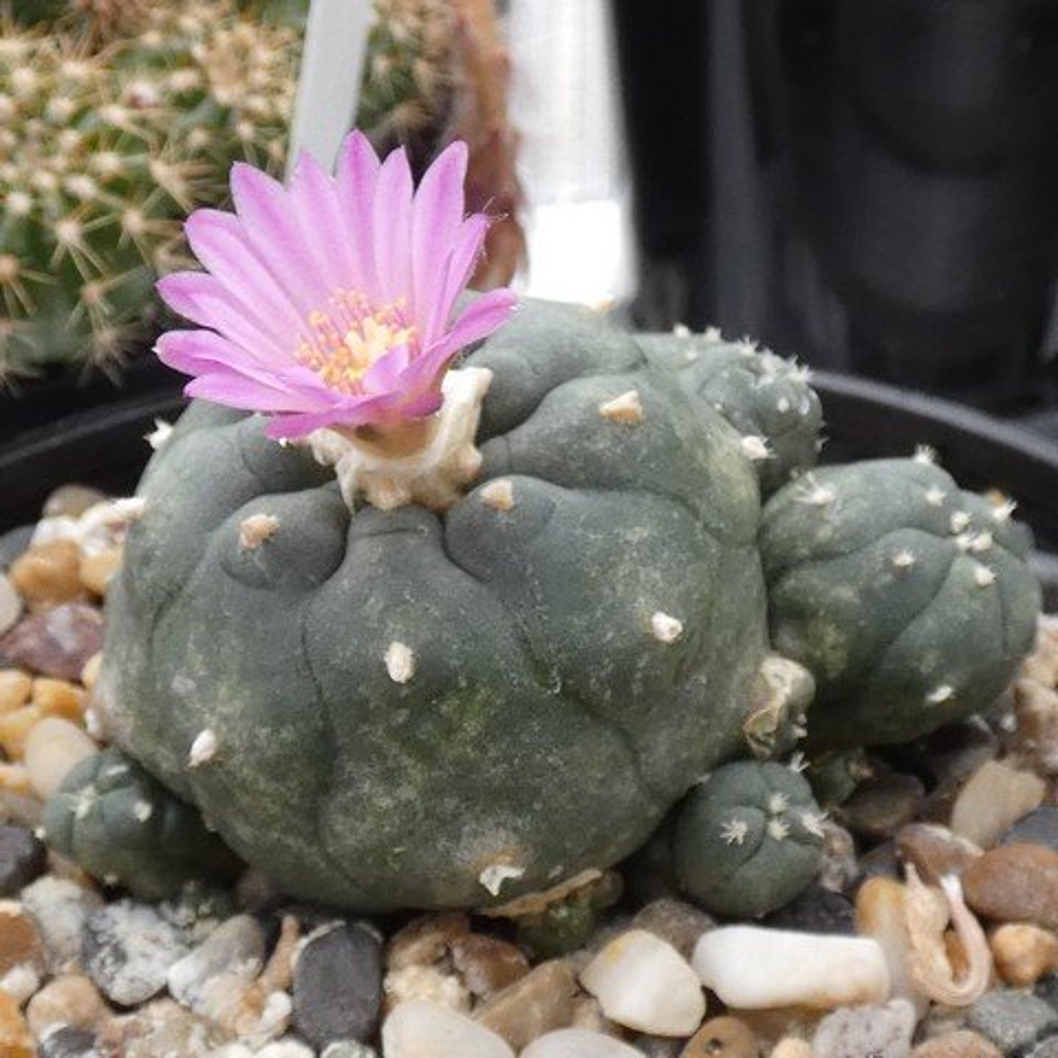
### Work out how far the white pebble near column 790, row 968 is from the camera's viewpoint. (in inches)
8.1

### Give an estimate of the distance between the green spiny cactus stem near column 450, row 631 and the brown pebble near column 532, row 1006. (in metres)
0.034

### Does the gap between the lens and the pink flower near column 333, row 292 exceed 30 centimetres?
no

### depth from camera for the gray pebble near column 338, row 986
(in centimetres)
20.8

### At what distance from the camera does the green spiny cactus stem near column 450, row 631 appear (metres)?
0.191

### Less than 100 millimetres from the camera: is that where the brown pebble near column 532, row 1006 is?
no

